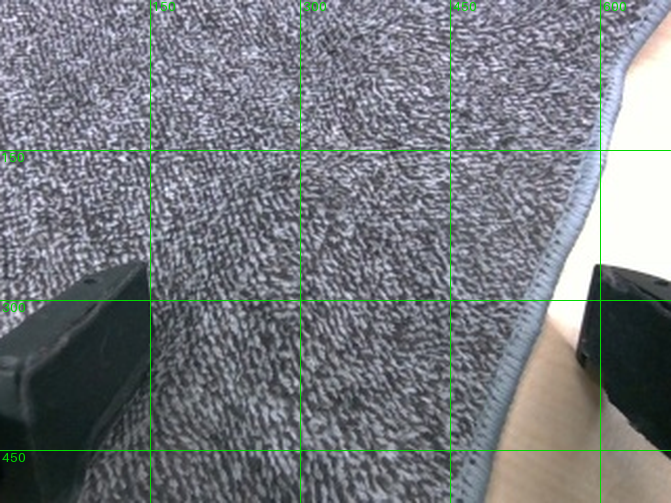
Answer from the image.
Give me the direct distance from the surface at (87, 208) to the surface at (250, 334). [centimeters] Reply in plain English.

Measured point to point, the surface at (87, 208) and the surface at (250, 334) are 4.9 cm apart.

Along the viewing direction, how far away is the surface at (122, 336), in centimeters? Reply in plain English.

From the look of it, the surface at (122, 336) is 7.4 cm from the camera.

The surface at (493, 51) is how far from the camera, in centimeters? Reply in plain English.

From the look of it, the surface at (493, 51) is 15.3 cm from the camera.

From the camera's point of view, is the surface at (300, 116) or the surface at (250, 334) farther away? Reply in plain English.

Checking the surface at (250, 334) against the surface at (300, 116), the farther from the camera turns out to be the surface at (300, 116).

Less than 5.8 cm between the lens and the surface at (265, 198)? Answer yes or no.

no

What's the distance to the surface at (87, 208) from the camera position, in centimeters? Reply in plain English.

The range from the camera to the surface at (87, 208) is 10.2 cm.

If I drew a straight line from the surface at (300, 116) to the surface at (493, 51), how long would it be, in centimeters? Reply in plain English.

The surface at (300, 116) and the surface at (493, 51) sit about 7.4 cm from each other.

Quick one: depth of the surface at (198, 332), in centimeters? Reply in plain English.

The distance between the lens and the surface at (198, 332) is 9.1 cm.

